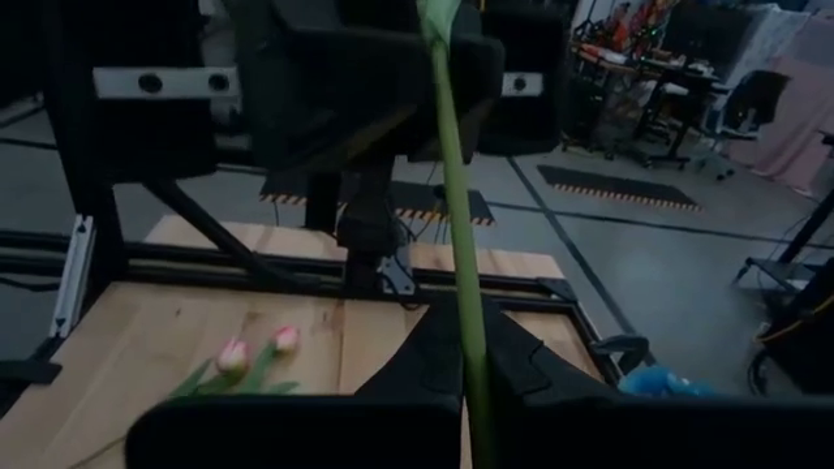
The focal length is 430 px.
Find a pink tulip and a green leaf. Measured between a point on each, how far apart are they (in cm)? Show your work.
Pink tulip: at (232, 358), depth ≈ 50.2 cm
Green leaf: at (196, 377), depth ≈ 49.8 cm
Gap across the image ≈ 4.7 cm
Depth gap = 50.2 − 49.8 = 0.4 cm
Total distance = √(gap across the image² + depth gap²) = √(4.7² + 0.4²) = 4.7 cm
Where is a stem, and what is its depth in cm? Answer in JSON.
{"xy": [473, 339], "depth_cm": 7.9}
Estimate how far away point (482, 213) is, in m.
2.720
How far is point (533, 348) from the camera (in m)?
0.073
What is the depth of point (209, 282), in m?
0.624
